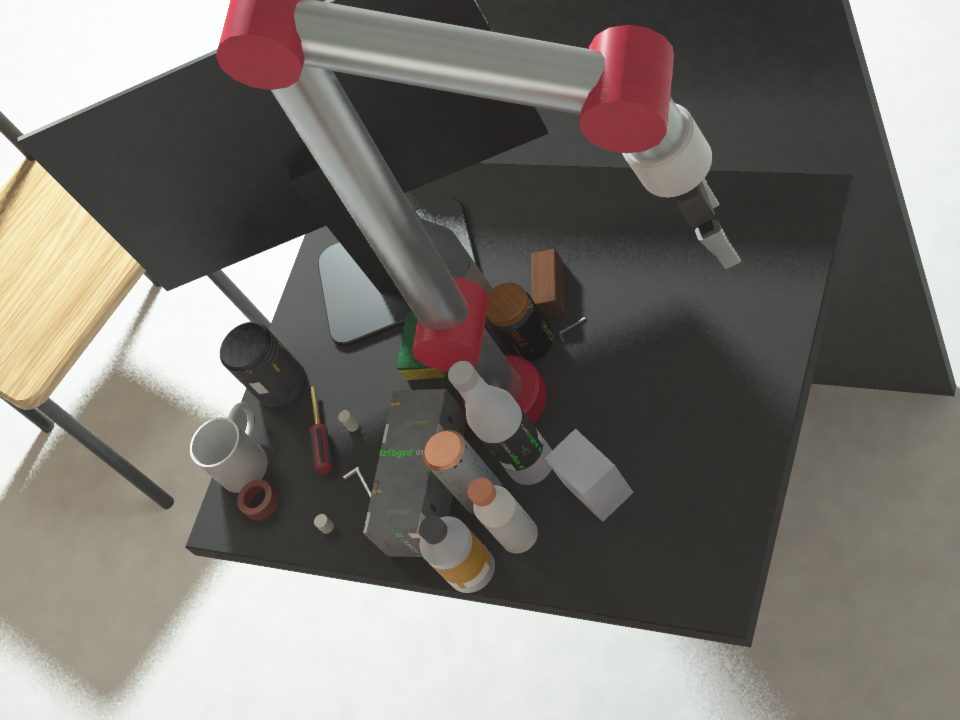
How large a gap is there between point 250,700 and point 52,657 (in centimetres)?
45.1

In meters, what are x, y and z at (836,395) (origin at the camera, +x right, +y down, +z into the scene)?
(0.598, 0.060, 2.766)

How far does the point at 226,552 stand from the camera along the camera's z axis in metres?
2.11

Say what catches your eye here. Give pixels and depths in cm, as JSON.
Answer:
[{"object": "bottle", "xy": [502, 426], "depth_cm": 187.8}, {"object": "jar", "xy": [519, 322], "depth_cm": 200.7}]

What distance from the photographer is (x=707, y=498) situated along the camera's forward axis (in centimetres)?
189.7

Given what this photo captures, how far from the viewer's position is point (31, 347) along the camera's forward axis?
2861 mm

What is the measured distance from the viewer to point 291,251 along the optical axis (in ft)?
11.09

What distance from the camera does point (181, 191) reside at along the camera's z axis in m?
2.01

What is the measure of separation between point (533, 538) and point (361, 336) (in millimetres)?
407

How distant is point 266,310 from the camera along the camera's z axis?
10.912 feet

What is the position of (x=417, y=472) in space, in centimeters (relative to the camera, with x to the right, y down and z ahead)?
(-7.5, 13.4, 197.2)

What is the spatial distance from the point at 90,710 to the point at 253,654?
335mm

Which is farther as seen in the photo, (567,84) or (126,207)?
(126,207)

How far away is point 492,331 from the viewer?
2084 mm

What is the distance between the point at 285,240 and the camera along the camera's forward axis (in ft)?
6.97

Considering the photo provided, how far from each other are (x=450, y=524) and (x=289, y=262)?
1573mm

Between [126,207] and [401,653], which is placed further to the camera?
[401,653]

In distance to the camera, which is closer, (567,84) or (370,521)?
(567,84)
